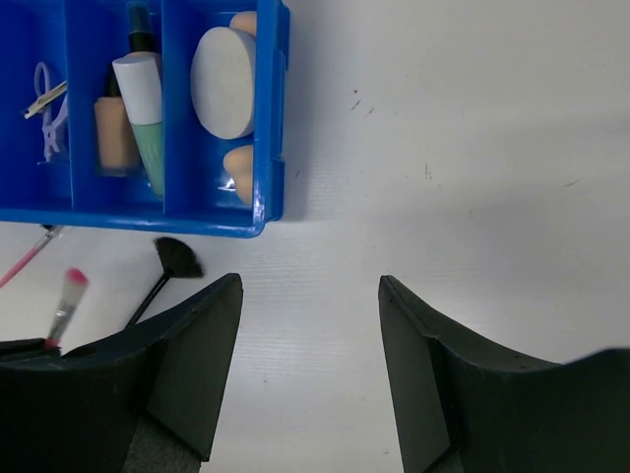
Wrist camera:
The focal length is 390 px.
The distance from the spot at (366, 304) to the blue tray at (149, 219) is 20 centimeters.
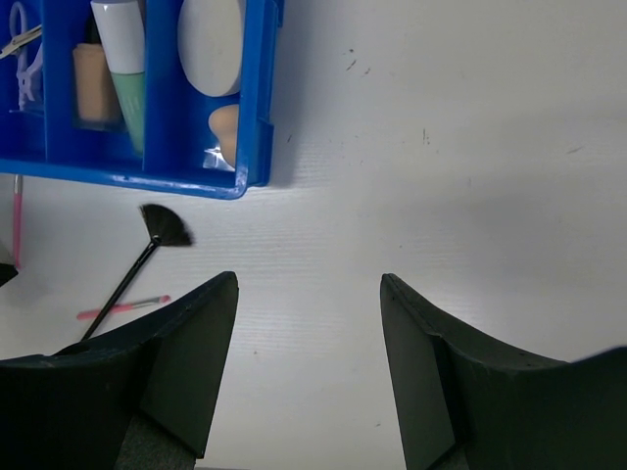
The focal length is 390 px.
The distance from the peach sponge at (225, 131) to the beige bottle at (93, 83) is 12 centimeters.
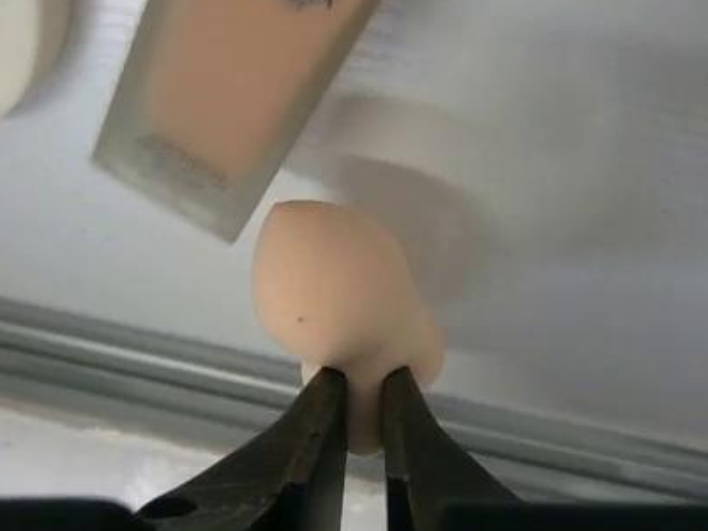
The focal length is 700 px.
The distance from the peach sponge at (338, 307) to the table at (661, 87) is 8 centimeters.
